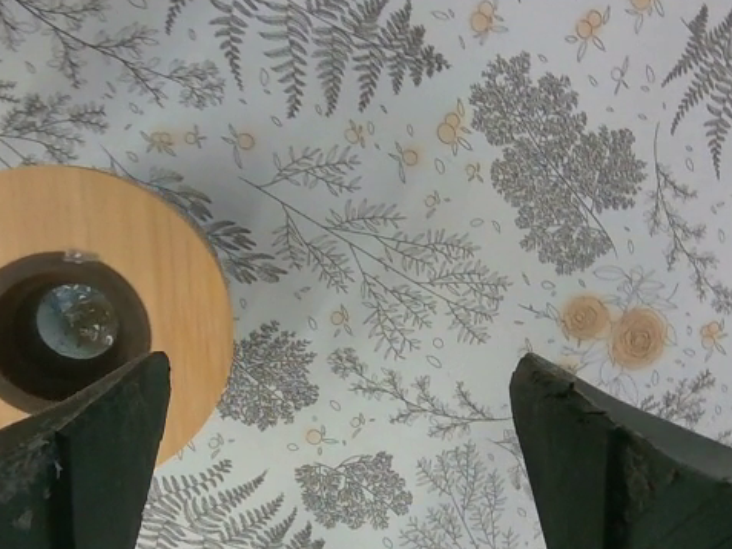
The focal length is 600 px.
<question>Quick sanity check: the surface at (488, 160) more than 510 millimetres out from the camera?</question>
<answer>no</answer>
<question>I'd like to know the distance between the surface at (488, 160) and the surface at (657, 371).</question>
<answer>180 millimetres</answer>
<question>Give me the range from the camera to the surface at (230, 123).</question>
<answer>310 millimetres</answer>
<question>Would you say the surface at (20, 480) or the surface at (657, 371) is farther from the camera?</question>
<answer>the surface at (657, 371)</answer>
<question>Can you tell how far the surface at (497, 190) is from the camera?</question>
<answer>345 millimetres</answer>
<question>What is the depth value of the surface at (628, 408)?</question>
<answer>107 millimetres</answer>
